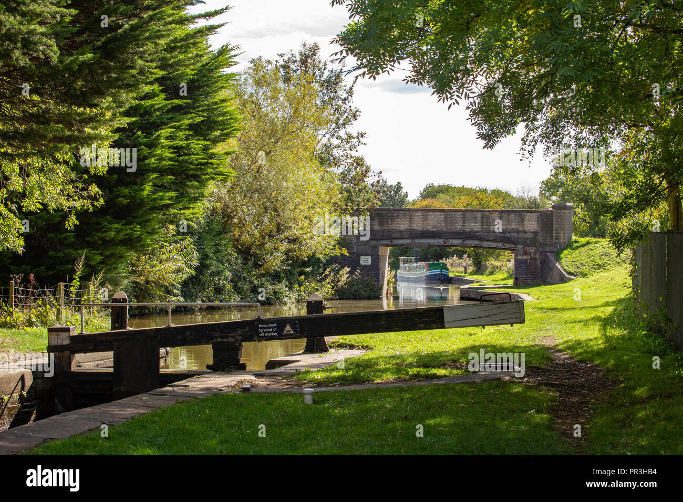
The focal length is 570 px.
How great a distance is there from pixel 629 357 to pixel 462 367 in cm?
262

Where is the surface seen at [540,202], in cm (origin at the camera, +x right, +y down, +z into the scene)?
(2309, -558, 6656)

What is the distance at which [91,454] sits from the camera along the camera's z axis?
4977 mm

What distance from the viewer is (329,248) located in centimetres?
3050

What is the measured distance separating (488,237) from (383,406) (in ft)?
100

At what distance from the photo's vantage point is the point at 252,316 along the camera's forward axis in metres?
22.9

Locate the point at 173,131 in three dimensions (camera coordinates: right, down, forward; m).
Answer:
(-5.68, -4.06, 19.39)

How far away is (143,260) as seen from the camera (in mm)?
20297

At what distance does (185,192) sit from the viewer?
2092cm

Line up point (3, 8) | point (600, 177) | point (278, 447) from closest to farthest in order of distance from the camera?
point (278, 447), point (3, 8), point (600, 177)

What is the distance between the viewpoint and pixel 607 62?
7.11 m

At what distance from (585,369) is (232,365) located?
580 cm

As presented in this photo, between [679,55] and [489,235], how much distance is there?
28.3 m

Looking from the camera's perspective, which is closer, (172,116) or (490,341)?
(490,341)

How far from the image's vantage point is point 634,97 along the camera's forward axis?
8070 mm

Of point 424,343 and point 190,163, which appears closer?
point 424,343

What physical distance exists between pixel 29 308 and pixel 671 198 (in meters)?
16.2

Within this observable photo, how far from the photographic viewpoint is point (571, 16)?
21.9 feet

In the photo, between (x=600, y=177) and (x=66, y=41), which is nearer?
(x=66, y=41)

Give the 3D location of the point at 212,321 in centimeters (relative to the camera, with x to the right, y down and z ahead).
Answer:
(-475, 258, 2111)

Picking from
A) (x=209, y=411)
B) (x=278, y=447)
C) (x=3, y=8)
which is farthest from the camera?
(x=3, y=8)

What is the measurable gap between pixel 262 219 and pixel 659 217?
55.9ft

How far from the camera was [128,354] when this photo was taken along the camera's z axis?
9188mm
